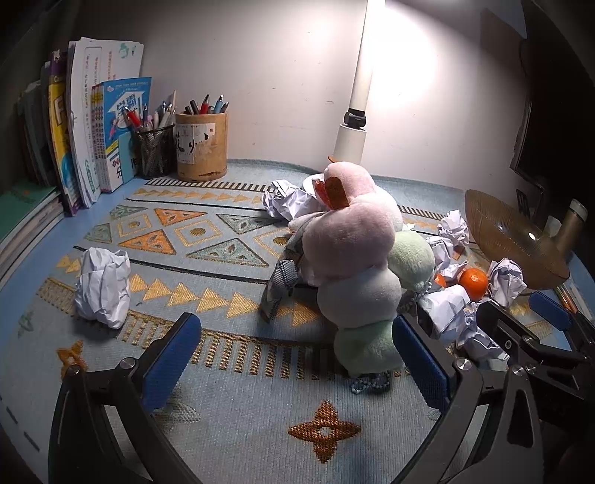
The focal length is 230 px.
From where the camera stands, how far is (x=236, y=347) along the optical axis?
149mm

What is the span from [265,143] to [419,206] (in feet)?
1.068

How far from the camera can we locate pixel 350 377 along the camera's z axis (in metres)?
0.139

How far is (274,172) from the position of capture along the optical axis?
0.418 m

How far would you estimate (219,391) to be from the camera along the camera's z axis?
120 millimetres

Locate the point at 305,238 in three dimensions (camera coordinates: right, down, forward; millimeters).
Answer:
(7, -6, 135)

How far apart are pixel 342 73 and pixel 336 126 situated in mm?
108

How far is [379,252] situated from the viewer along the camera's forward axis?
119 millimetres

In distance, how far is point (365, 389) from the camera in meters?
0.131

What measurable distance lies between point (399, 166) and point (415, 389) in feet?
1.367

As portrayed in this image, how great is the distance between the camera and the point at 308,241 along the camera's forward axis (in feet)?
0.433

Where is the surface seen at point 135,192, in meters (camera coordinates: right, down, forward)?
(-0.274, -0.097, 0.316)

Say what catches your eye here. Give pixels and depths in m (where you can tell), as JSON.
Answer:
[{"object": "lone paper ball", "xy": [103, 287], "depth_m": 0.118}, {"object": "mesh pen cup", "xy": [154, 151]}, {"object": "wooden pen pot", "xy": [201, 147], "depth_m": 0.325}]

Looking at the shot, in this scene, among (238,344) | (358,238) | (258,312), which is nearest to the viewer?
(358,238)

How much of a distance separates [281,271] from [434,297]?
0.110m

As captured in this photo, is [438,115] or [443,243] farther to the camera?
[438,115]

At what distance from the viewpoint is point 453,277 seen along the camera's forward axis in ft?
0.695

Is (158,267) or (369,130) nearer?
(158,267)
